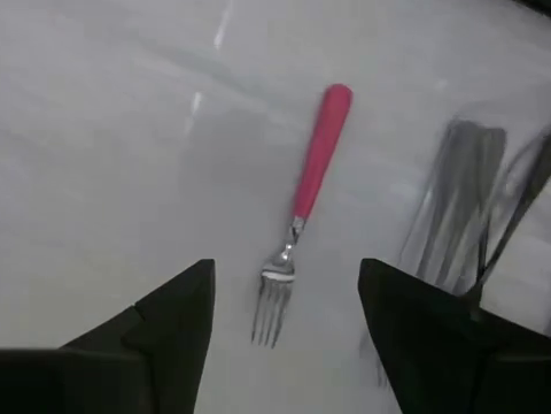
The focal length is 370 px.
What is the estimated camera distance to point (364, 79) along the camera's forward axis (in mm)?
266

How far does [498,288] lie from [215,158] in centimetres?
25.0

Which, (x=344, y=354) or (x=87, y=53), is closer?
(x=87, y=53)

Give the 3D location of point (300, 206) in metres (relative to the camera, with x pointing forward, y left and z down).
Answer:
(0.269, -0.017, 0.000)

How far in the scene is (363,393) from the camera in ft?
1.050

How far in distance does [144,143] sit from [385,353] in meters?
0.219

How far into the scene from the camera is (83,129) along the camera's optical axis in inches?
9.84

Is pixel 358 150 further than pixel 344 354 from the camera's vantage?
No

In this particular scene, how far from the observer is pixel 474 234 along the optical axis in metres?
0.291

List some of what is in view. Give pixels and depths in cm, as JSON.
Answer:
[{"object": "pink-handled fork", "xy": [302, 207], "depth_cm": 26.9}]

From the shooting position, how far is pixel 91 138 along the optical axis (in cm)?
25.2

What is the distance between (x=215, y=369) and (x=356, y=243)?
0.154 metres

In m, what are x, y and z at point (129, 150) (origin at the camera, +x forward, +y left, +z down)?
(0.257, 0.104, -0.040)

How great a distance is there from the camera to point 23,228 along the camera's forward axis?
258mm

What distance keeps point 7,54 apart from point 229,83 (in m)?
0.150

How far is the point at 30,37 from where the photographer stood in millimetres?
234

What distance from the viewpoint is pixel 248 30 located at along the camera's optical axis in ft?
0.822

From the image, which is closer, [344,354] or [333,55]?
[333,55]
